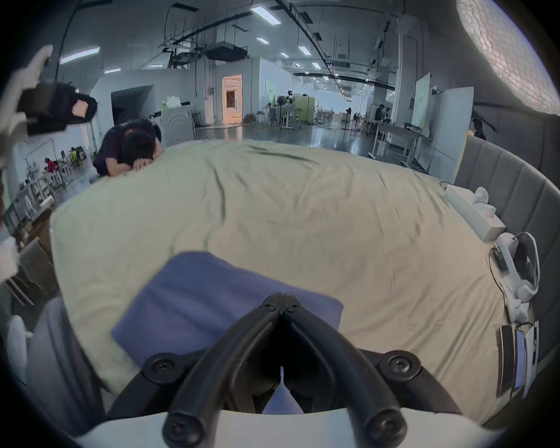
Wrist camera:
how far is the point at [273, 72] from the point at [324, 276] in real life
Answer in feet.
26.5 ft
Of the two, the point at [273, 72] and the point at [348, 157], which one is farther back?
The point at [273, 72]
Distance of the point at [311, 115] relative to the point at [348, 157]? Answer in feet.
20.7 ft
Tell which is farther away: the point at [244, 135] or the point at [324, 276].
The point at [244, 135]
